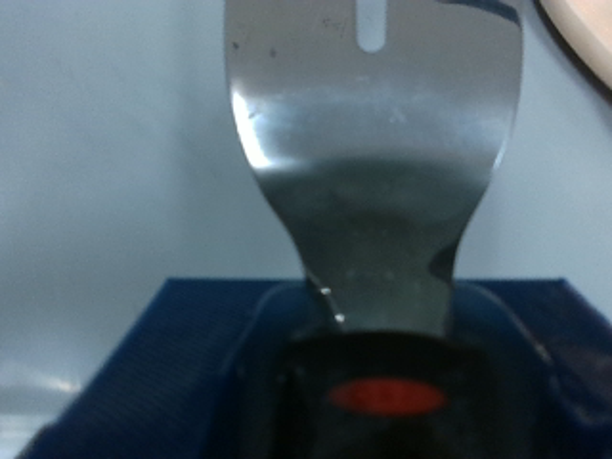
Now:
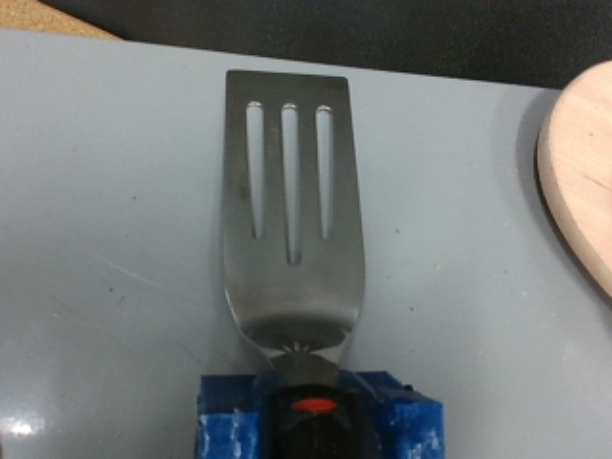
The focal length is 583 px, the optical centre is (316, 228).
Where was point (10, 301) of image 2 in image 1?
out of view
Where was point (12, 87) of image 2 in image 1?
out of view
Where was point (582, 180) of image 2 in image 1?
out of view
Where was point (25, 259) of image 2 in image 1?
out of view
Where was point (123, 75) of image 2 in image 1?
out of view
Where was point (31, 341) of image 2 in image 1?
out of view
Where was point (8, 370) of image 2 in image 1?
out of view
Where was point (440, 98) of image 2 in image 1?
out of view
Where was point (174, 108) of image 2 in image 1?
out of view
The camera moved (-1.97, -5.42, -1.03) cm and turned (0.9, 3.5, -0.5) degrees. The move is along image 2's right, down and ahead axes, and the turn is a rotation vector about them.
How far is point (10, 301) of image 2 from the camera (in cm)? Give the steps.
Same point in image 1: out of view, so can't triangulate
Depth by eye ≈ 15.7 cm
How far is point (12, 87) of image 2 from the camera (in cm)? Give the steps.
Same point in image 1: out of view, so can't triangulate
Depth by eye ≈ 17.9 cm
